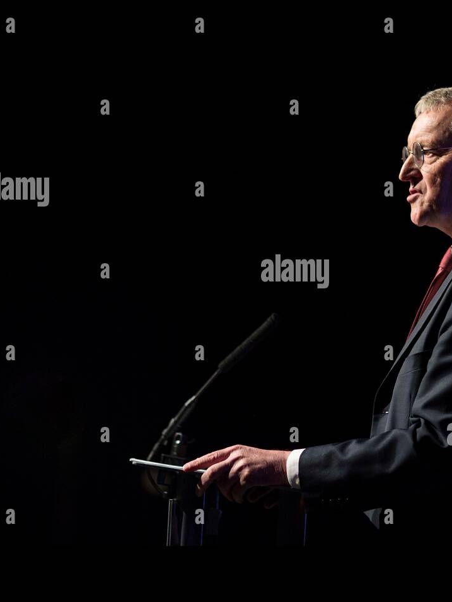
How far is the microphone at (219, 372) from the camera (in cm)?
493.5
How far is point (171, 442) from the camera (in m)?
4.67
